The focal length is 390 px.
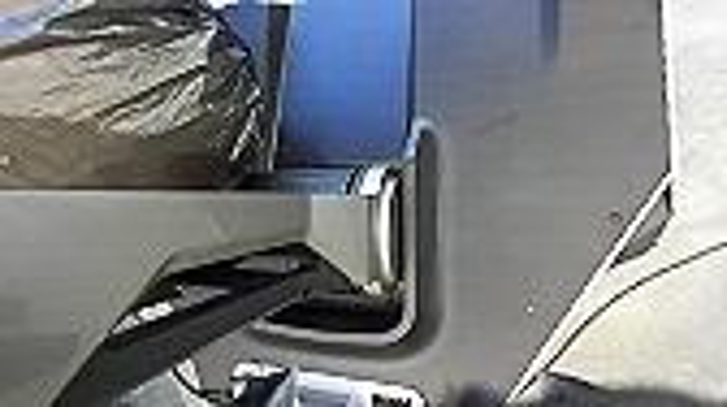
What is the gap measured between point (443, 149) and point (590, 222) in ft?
0.478

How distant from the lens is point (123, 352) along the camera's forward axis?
5.81 inches

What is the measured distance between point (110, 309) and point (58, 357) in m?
0.022

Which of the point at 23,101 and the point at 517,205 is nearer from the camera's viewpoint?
the point at 23,101

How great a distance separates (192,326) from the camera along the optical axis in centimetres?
17.2

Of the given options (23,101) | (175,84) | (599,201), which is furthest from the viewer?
(599,201)

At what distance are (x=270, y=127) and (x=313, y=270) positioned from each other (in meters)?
0.268

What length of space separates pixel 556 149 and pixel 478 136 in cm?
7.0

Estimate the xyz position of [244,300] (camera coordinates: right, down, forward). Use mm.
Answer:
(-61, 51, 203)

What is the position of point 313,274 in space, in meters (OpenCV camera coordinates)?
(-0.033, 0.048, 0.265)

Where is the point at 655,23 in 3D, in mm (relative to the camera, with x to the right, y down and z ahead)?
(258, -158, 343)

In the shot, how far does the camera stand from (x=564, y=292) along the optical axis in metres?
0.340

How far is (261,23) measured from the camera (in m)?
0.499

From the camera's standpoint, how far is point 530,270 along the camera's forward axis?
350mm

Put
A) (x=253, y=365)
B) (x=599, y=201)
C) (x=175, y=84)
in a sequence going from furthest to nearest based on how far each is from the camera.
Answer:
(x=253, y=365) > (x=599, y=201) > (x=175, y=84)

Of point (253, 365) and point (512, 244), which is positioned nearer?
point (512, 244)

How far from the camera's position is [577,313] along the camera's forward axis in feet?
1.098

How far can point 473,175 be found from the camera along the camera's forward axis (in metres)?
0.376

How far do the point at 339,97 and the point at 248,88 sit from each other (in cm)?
14.0

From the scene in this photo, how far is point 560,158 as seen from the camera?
0.356m

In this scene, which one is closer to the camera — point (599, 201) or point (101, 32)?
point (101, 32)

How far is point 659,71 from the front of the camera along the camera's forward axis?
33.8 cm

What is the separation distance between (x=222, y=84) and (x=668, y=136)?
1.226 ft
